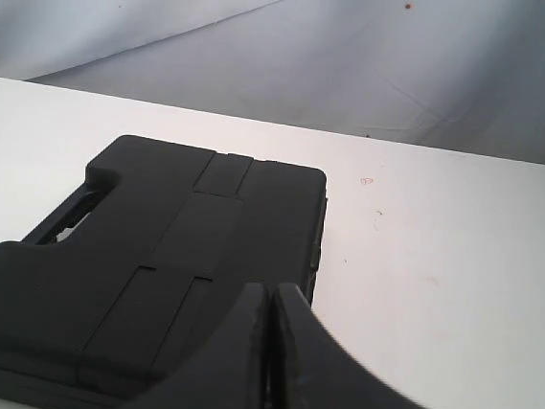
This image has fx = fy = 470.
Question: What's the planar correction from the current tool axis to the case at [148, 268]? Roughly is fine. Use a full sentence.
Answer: To line the gripper up with the case at [148, 268] in its own frame, it should move 0.07 meters to the left and 0.07 meters down.

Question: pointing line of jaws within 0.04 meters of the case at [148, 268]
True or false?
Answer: false

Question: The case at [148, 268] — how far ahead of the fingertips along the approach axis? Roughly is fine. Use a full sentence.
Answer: Along where the gripper points, the separation between its tips and the case at [148, 268] is 0.17 meters.

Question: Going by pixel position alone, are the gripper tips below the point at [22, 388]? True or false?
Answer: False.

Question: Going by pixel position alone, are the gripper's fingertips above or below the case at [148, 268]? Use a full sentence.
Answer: The gripper's fingertips appear below the case at [148, 268] in the picture.

